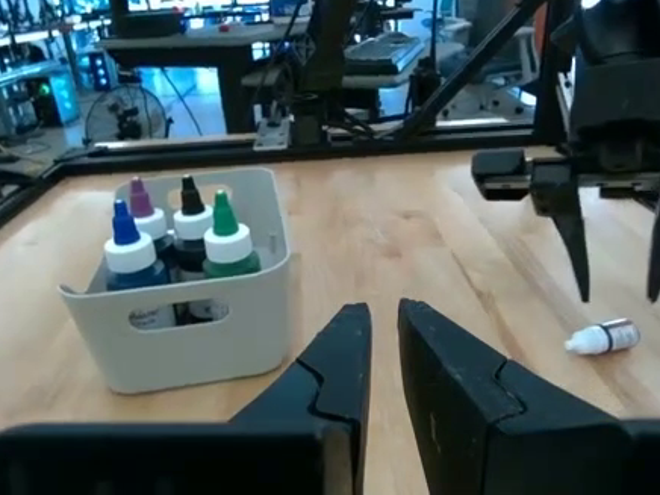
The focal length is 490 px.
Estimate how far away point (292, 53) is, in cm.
67.4
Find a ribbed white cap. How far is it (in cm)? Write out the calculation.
Pixel: (227, 247)
Opposite edges: (206, 248), (251, 241)
Apparent size = √((251 − 206)² + (248 − 241)²) = 46 px
Physical size ≈ 2.6 cm
Distance from the camera = focal length × physical size ÷ apparent size = 490 × 2.6 ÷ 46 = 27.7 cm
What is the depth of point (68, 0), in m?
4.209
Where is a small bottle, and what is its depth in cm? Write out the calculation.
Pixel: (607, 336)
Opposite edges: (565, 345), (637, 331)
Apparent size = √((637 − 565)² + (345 − 331)²) = 73 px
Physical size ≈ 4.8 cm
Distance from the camera = focal length × physical size ÷ apparent size = 490 × 4.8 ÷ 73 = 32.2 cm
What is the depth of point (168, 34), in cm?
115.7
